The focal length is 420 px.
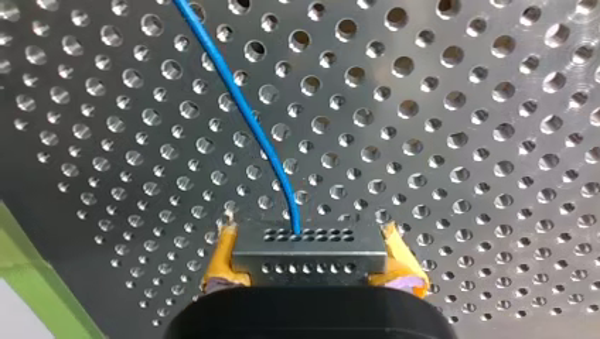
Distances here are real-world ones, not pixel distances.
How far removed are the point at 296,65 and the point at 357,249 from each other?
10.2 cm

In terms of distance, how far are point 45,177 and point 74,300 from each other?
4.24 inches

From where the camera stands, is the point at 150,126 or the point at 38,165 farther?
the point at 38,165

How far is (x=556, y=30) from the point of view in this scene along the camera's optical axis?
16.8cm

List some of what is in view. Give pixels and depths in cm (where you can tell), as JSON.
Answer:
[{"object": "perforated table", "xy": [459, 141], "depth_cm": 20.2}, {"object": "grey connector", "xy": [307, 254], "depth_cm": 11.1}, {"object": "blue cable", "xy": [242, 106]}]

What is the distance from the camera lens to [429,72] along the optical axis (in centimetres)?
18.2

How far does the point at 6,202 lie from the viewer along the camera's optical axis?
0.251m

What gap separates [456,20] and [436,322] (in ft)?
0.432

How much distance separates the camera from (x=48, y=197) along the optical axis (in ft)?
0.805

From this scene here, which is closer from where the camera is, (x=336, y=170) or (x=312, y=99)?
(x=312, y=99)

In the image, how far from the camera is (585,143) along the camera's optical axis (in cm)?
19.4

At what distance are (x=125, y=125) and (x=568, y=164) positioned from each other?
0.702 ft

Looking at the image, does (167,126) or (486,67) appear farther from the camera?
(167,126)

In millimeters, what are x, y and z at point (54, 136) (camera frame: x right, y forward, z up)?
(-130, 225, 24)

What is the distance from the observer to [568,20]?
6.51 inches

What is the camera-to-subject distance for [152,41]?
18.6cm

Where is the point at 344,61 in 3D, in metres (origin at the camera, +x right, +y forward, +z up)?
(0.018, 0.183, 0.052)

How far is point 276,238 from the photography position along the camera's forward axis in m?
0.119
